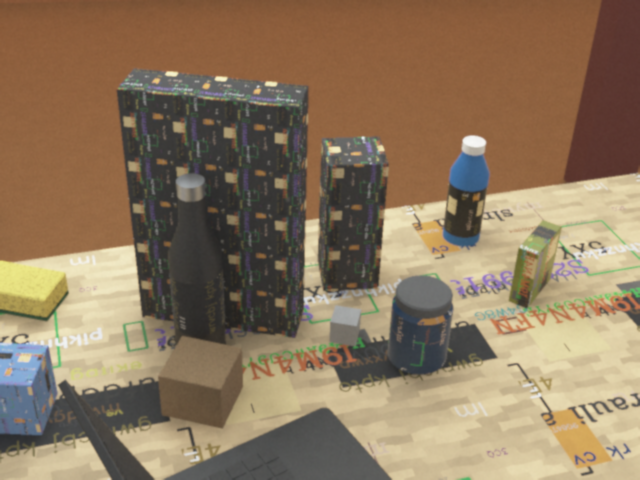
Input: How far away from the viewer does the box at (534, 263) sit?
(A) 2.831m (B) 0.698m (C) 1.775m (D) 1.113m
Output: D
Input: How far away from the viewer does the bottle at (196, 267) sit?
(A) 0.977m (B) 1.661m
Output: A
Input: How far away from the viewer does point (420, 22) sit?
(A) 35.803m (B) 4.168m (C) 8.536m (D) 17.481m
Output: B
